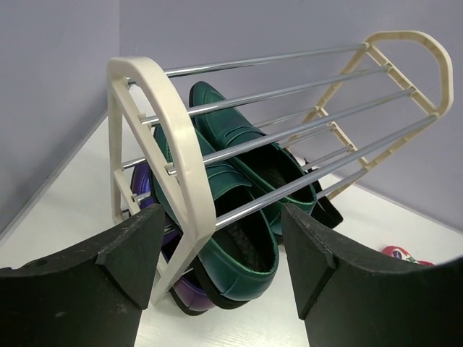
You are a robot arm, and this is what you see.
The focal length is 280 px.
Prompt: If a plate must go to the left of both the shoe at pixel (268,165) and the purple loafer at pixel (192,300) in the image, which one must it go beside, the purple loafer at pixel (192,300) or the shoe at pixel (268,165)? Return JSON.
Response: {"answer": "the purple loafer"}

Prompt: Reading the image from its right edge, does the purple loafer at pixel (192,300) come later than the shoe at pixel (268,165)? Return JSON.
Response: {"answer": "yes"}

